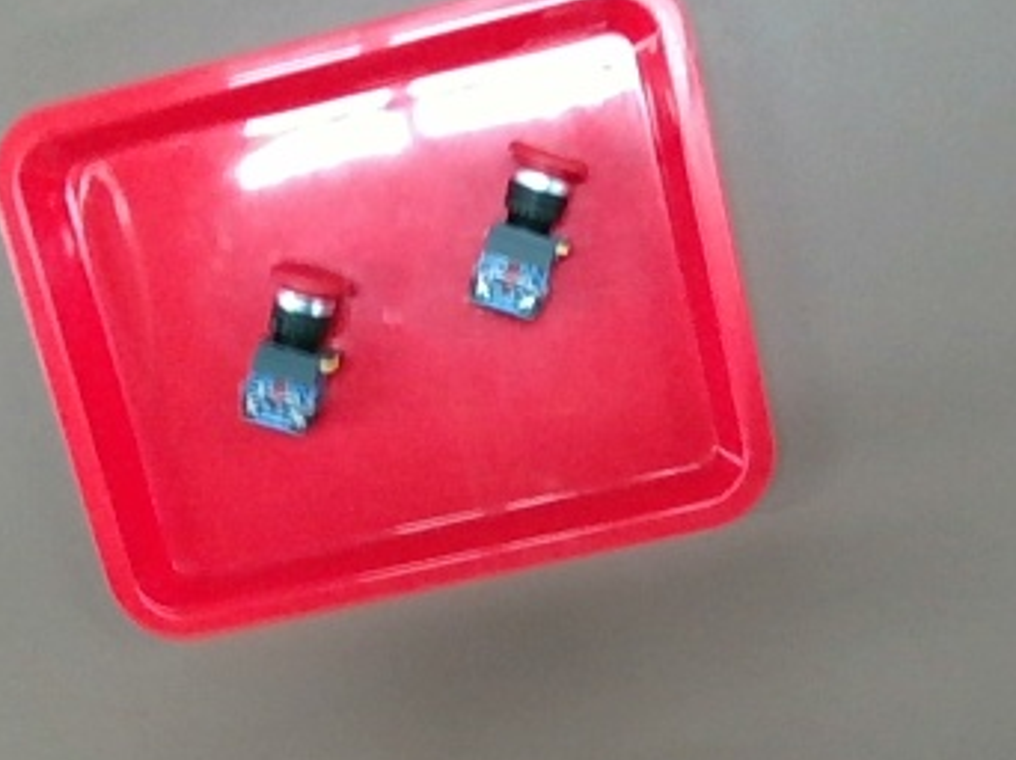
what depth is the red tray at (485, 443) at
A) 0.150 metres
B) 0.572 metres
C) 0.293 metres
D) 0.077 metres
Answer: B) 0.572 metres
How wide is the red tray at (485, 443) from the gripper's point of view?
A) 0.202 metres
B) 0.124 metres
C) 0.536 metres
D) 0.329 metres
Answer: D) 0.329 metres
